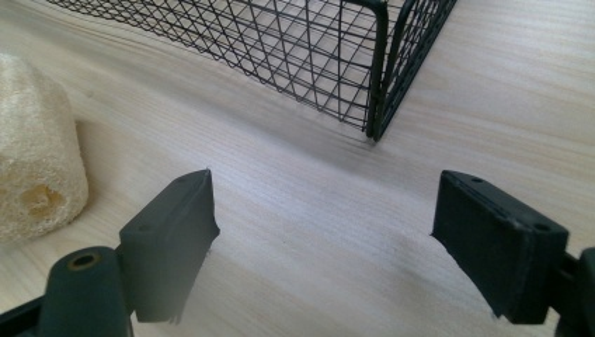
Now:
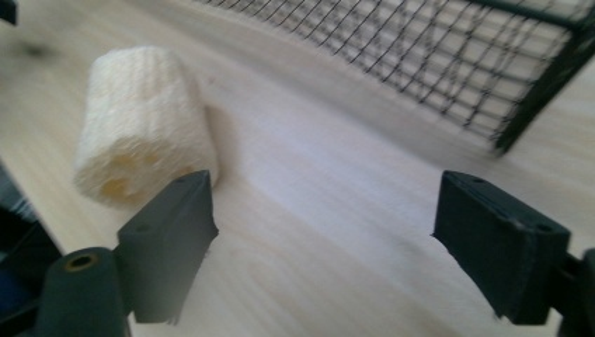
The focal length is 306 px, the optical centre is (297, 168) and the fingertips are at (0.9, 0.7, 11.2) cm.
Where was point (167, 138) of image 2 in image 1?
[1, 151]
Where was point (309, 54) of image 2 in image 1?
[194, 60]
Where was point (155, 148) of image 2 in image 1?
out of view
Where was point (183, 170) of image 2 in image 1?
[37, 189]
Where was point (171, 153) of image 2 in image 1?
[10, 169]
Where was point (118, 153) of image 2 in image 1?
out of view
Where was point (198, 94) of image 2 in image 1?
[63, 106]
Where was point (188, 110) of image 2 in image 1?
[40, 121]
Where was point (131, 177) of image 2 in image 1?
out of view
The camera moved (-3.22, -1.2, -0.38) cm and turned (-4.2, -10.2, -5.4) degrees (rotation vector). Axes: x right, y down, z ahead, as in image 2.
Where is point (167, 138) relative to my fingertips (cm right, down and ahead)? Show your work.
Same point in image 1: (1, 151)
Lens distortion: small
Corrected for the turn = (1, 151) rotated by (4.2, 10.2, 5.4) degrees = (93, 110)
Shift in x = 93 - 167 = -74 px
Pixels from centre = 93 - 297 = -204 px
Depth = (focal length * move right - pixels from centre * move ahead) / shift = (306 * (-3.22) - (-204) * (-0.38)) / (-74) = (-985.32 - 77.52) / (-74) = -1062.84 / (-74) = 14.4 cm
Right of the camera = (x - centre x) * depth / focal length = (167 - 297) * 14.4 / 306 = -6.1 cm
Down from the camera = (y - centre y) * depth / focal length = (138 - 168) * 14.4 / 306 = -1.4 cm
Offset = (right, down, depth) - fingertips = (-6.1, -1.4, 14.4) - (0.9, 0.7, 11.2) = (-7.0, -2.1, 3.2) cm
If I closed now, would that point be between the fingertips? no
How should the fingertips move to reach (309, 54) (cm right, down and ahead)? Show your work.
Same point in image 1: (194, 60)
Lens distortion: small
Corrected for the turn = (194, 60) rotated by (4.2, 10.2, 5.4) degrees = (261, 32)
Shift in x = 261 - 309 = -48 px
Pixels from centre = 261 - 297 = -36 px
Depth = (focal length * move right - pixels from centre * move ahead) / shift = (306 * (-3.22) - (-36) * (-0.38)) / (-48) = (-985.32 - 13.68) / (-48) = -999 / (-48) = 20.8 cm
Right of the camera = (x - centre x) * depth / focal length = (309 - 297) * 20.8 / 306 = 0.8 cm
Down from the camera = (y - centre y) * depth / focal length = (54 - 168) * 20.8 / 306 = -7.7 cm
Offset = (right, down, depth) - fingertips = (0.8, -7.7, 20.8) - (0.9, 0.7, 11.2) = (-0.1, -8.4, 9.6) cm
If I closed now, would that point be between the fingertips? no
